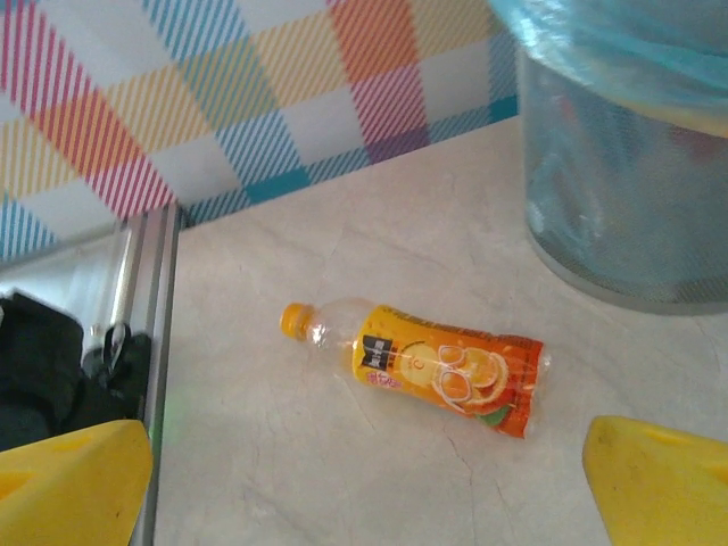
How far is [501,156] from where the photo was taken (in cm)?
50.0

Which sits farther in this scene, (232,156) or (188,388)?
(232,156)

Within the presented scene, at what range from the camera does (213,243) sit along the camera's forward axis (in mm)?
524

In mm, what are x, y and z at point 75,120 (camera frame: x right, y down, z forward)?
(-317, -173, 495)

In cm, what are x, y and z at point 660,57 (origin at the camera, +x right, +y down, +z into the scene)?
(13.0, -9.4, 19.1)

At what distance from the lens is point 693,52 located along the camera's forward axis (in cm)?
18.5

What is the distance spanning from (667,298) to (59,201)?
0.660 meters

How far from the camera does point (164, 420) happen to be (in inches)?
15.20

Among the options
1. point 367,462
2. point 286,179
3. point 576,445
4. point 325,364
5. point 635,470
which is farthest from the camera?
point 286,179

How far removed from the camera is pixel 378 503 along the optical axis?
30.3 centimetres

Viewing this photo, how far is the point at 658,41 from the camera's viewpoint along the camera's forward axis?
0.188m

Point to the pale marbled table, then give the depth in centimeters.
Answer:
[286,490], 32.3 centimeters

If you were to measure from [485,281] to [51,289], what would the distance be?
509 millimetres

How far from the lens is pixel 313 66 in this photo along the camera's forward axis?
50.8cm

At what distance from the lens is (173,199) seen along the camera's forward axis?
1.959 feet

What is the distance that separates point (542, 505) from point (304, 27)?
0.488m

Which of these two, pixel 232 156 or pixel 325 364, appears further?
pixel 232 156

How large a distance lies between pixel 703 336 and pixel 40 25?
2.080 feet
